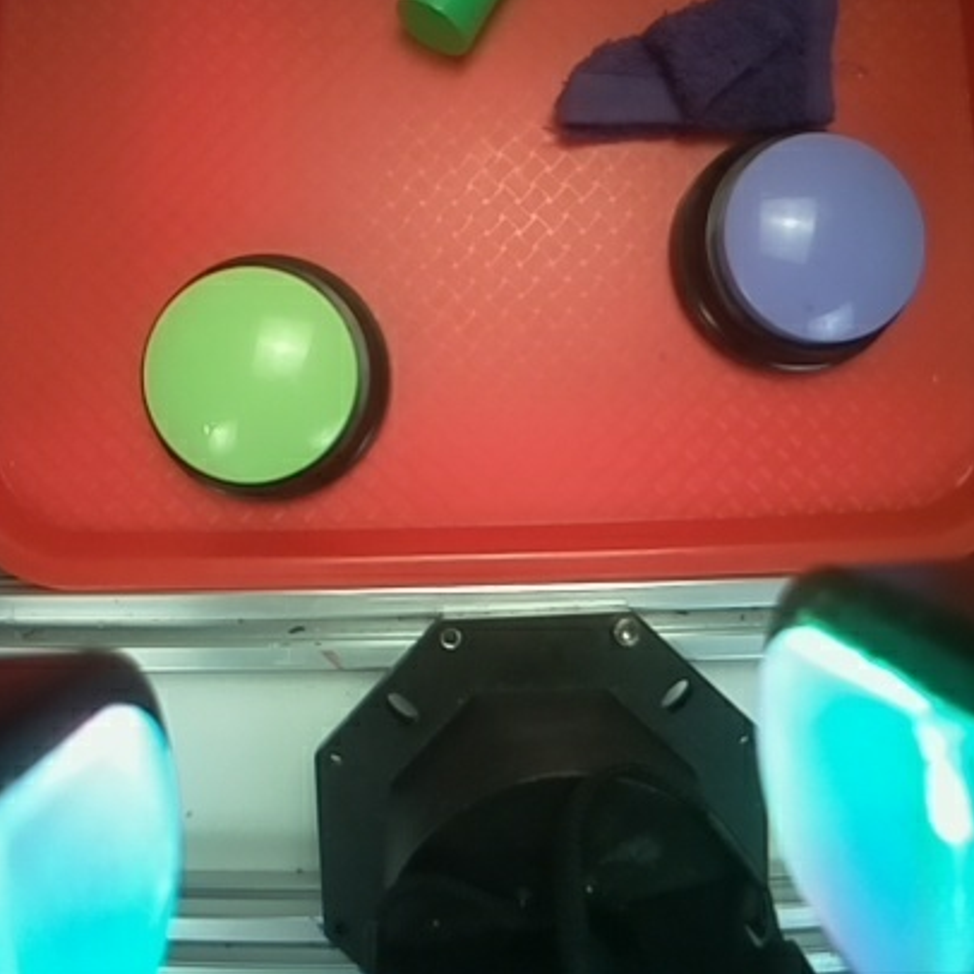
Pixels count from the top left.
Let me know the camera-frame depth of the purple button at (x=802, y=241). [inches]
10.0 in
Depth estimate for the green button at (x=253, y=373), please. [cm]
24.9 cm
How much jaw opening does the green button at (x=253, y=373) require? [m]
0.071 m
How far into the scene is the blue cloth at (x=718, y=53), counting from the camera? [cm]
26.6 cm
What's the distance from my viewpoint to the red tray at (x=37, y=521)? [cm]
27.6 cm
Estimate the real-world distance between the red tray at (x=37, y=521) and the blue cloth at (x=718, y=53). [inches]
11.4 in
